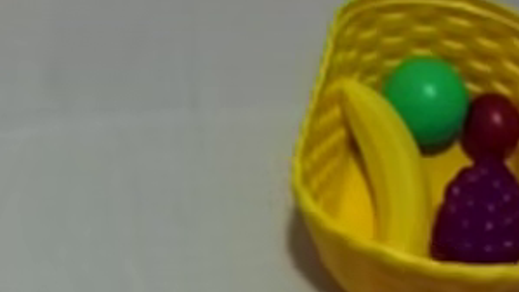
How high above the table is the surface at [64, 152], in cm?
0.0 centimetres
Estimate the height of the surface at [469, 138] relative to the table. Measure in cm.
2.0 centimetres
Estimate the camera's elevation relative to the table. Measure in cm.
40.5 centimetres
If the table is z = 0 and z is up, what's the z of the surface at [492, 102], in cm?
4.2 centimetres
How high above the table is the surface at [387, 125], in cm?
5.2 centimetres
